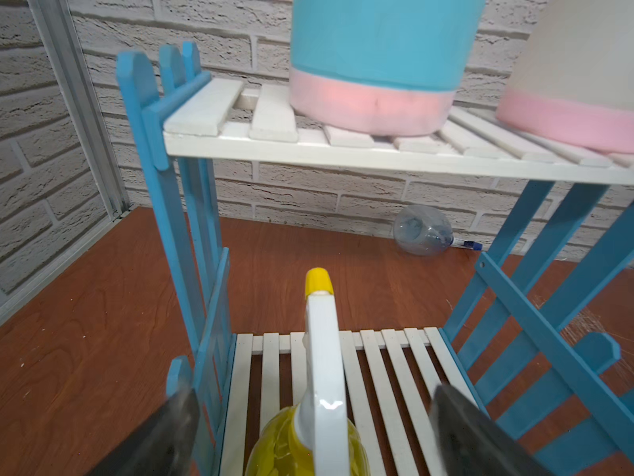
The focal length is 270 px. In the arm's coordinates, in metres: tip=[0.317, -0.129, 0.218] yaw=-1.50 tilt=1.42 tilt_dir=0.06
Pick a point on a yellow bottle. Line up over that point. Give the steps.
Yellow bottle: pixel (325, 452)
Spot straight below the gripper: (313, 417)
Offset right in the picture ≈ 0.005 m
Offset up in the picture ≈ -0.008 m
Picture right, in the arm's axes = (cos(yaw), sin(yaw)) = (cos(-1.50), sin(-1.50)) = (0.071, -0.997)
Picture up, in the arm's axes = (-sin(yaw), cos(yaw)) = (0.997, 0.071)
Move = offset right * picture right + offset up * picture up = 0.005 * (0.071, -0.997) + (-0.008) * (0.997, 0.071) = (-0.008, -0.006) m
Target = tip + move = (0.317, -0.129) + (-0.008, -0.006) = (0.309, -0.135) m
Length of the move = sqrt((-0.008)^2 + (-0.006)^2) = 0.010 m
Lined up before moving (within 0.02 m)? 0.010 < 0.02, so yes
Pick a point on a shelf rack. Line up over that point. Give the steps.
Shelf rack: pixel (182, 127)
Spot straight below the gripper: (313, 417)
Offset right in the picture ≈ -0.060 m
Offset up in the picture ≈ 0.058 m
Picture right, in the arm's axes = (cos(yaw), sin(yaw)) = (cos(-1.50), sin(-1.50)) = (0.071, -0.997)
Picture up, in the arm's axes = (-sin(yaw), cos(yaw)) = (0.997, 0.071)
Move = offset right * picture right + offset up * picture up = -0.060 * (0.071, -0.997) + 0.058 * (0.997, 0.071) = (0.054, 0.064) m
Target = tip + move = (0.317, -0.129) + (0.054, 0.064) = (0.371, -0.065) m
Length of the move = sqrt(0.054^2 + 0.064^2) = 0.084 m
Lined up before moving (within 0.02 m)? 0.084 >= 0.02, so no
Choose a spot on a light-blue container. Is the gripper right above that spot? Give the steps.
Light-blue container: pixel (380, 55)
Spot straight below the gripper: (313, 417)
Offset right in the picture ≈ 0.011 m
Offset up in the picture ≈ 0.069 m
Picture right, in the arm's axes = (cos(yaw), sin(yaw)) = (cos(-1.50), sin(-1.50)) = (0.071, -0.997)
Picture up, in the arm's axes = (-sin(yaw), cos(yaw)) = (0.997, 0.071)
Move = offset right * picture right + offset up * picture up = 0.011 * (0.071, -0.997) + 0.069 * (0.997, 0.071) = (0.070, -0.006) m
Target = tip + move = (0.317, -0.129) + (0.070, -0.006) = (0.387, -0.135) m
Length of the move = sqrt(0.070^2 + (-0.006)^2) = 0.070 m
Lined up (within 0.02 m)? 0.070 >= 0.02, so no
